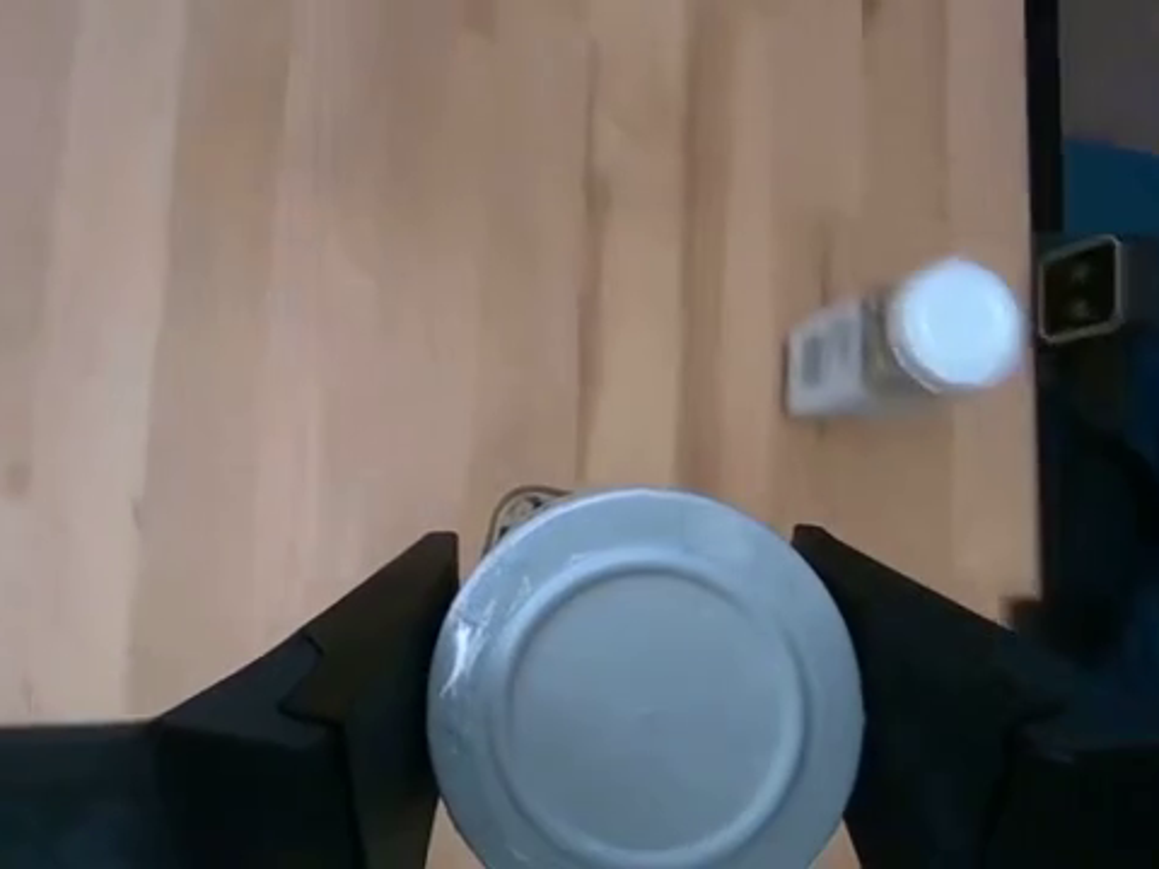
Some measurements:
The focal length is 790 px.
**Question:** If you flipped this picture across its vertical axis, on which side of the smooth round lid at [643, 701] would the white-lidded jar at [923, 341] be: left or right? Return JSON.
**Answer:** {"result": "left"}

**Question:** From the camera's view, which of the two is not the rightmost: the smooth round lid at [643, 701] or the white-lidded jar at [923, 341]? Return JSON.
**Answer:** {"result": "the smooth round lid"}

**Question:** Suppose one were moved onto the camera's line of sight to the other, both keeping their distances. Which of the smooth round lid at [643, 701] or the white-lidded jar at [923, 341] would do the blocking? Return JSON.
**Answer:** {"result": "the smooth round lid"}

